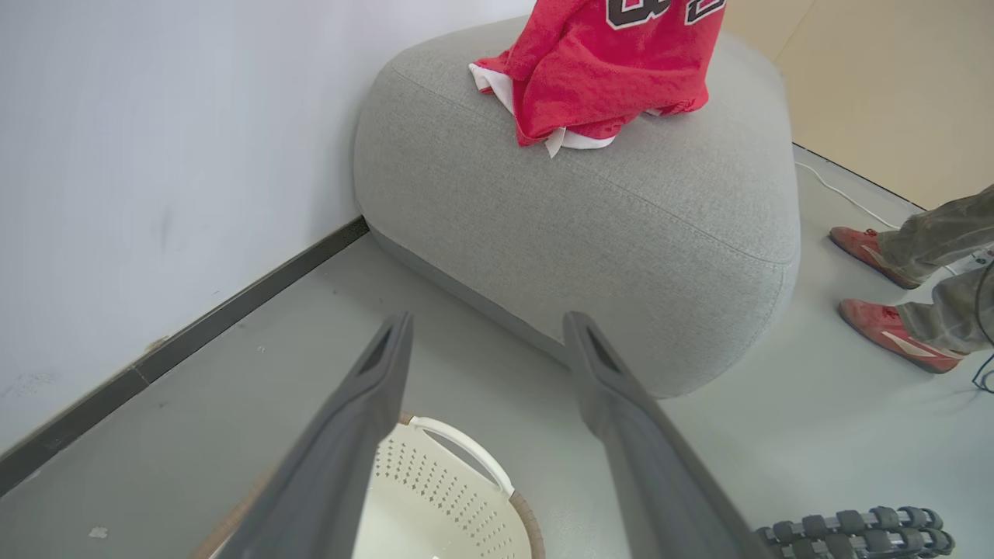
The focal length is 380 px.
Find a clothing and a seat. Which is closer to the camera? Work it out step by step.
Clothing: pixel (613, 78), depth ≈ 35.5 cm
Seat: pixel (582, 233), depth ≈ 40.4 cm
Depths: 35.5 < 40.4
Closer to the camera: clothing
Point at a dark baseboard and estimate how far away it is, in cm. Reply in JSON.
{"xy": [233, 310], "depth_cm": 52.8}
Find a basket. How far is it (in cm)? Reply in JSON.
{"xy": [436, 498], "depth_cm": 40.8}
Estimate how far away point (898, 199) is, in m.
1.567
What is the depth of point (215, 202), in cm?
42.3
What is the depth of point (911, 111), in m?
1.393
